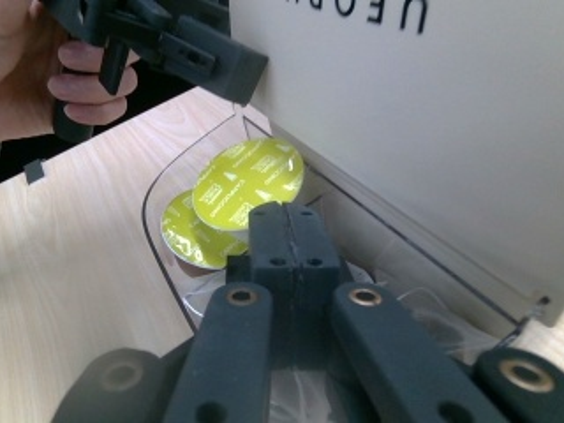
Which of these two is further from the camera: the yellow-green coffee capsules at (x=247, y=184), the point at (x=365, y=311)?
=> the yellow-green coffee capsules at (x=247, y=184)
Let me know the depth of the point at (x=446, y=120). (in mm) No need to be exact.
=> 102mm, roughly.
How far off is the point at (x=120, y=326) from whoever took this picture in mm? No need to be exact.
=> 264mm or so.
